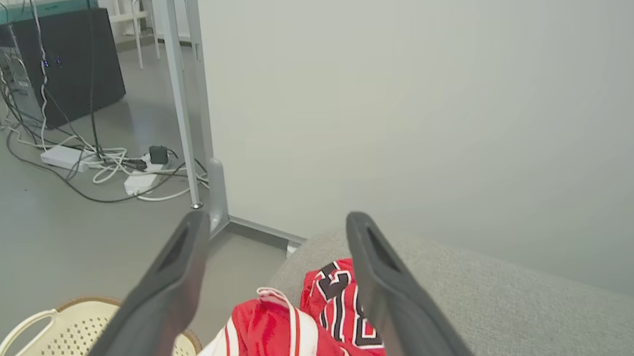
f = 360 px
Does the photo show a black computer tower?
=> yes
